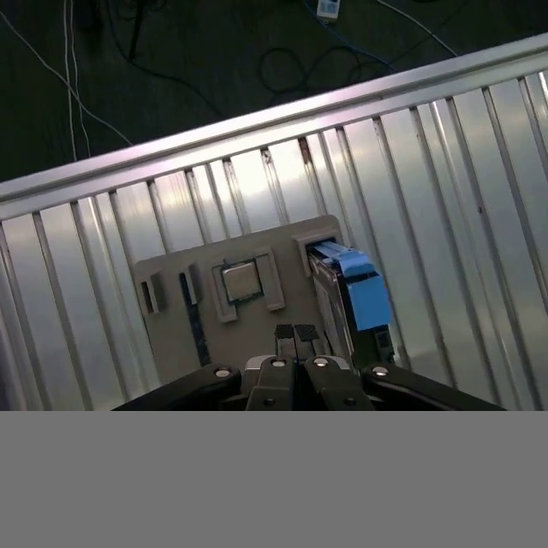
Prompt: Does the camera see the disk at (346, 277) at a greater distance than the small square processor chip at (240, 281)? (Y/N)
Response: N

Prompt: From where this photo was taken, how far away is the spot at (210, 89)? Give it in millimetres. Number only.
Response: 1189

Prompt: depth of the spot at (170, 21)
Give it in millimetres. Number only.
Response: 1187

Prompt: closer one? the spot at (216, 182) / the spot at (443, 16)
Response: spot at (216, 182)

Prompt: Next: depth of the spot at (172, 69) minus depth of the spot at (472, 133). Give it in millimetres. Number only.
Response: 836

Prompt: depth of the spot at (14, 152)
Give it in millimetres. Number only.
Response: 1181

